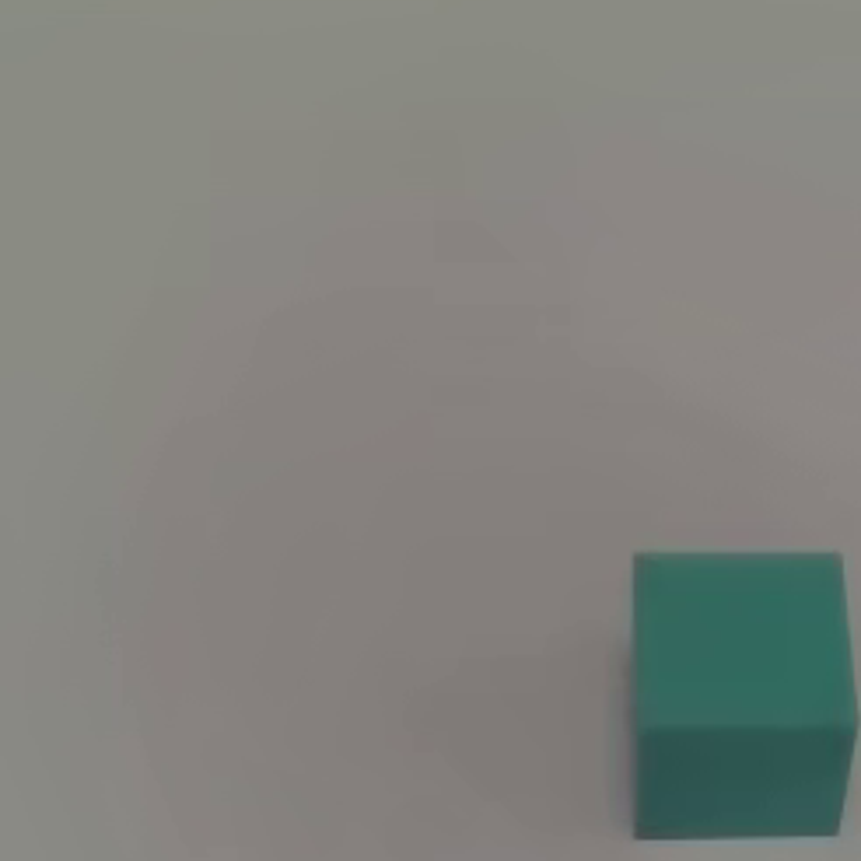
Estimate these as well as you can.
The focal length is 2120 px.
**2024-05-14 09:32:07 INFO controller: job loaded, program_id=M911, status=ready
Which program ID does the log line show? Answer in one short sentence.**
The program ID is M911.

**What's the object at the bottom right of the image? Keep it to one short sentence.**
It's a teal green block.

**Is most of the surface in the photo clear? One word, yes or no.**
Yes

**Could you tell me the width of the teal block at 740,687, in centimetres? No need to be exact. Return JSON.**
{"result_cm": 4}

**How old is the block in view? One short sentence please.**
I can't tell its age from the photo.

